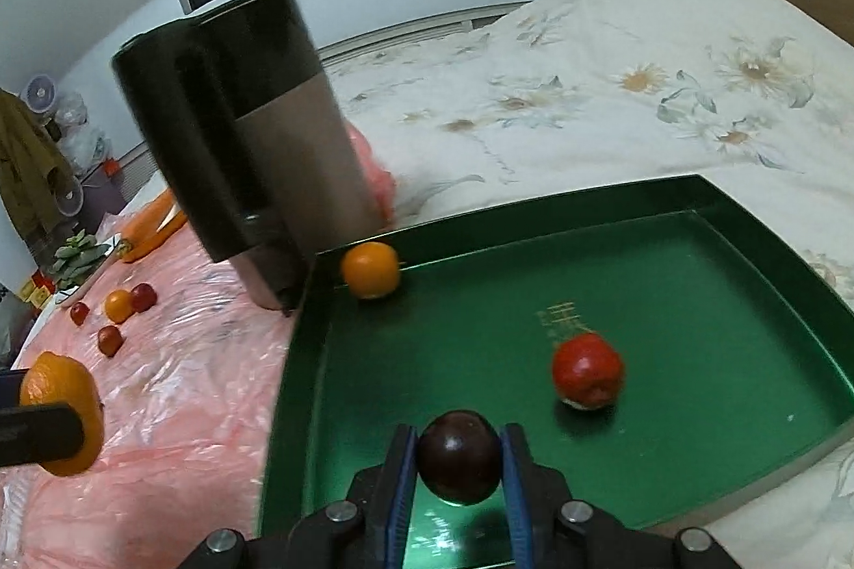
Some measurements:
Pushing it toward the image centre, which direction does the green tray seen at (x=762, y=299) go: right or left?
left
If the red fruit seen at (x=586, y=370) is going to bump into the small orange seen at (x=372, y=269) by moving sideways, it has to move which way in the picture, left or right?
left
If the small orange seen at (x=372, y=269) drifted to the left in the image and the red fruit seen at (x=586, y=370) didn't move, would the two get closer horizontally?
no
